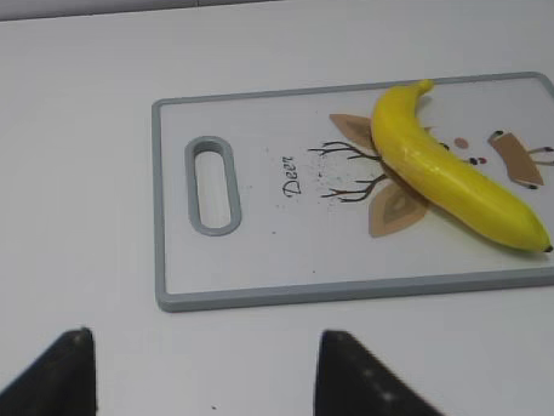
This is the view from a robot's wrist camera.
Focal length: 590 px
In this image, the cutting board near column 319, row 224 sits on the gripper's right.
To be level with the cutting board near column 319, row 224, the gripper must still advance 31.8 cm.
